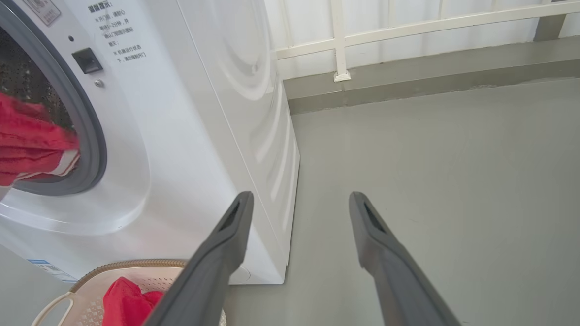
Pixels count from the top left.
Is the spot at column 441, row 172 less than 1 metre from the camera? yes
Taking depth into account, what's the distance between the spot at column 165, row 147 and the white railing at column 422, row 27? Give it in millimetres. approx. 1006 millimetres
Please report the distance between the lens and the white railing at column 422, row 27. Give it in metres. approx. 0.878 metres
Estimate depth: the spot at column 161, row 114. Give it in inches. approx. 9.3 inches
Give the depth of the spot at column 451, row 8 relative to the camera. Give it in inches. approx. 33.8 inches
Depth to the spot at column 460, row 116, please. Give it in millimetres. approx. 767 millimetres
